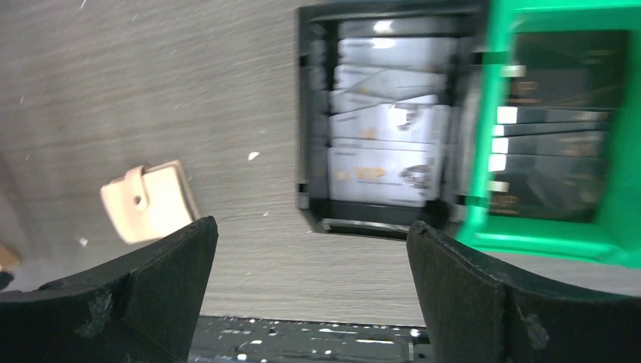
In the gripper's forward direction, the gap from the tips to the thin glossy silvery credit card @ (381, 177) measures 11 cm.
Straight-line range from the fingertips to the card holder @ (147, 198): 27 cm.
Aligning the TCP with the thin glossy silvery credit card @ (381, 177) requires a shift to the right.
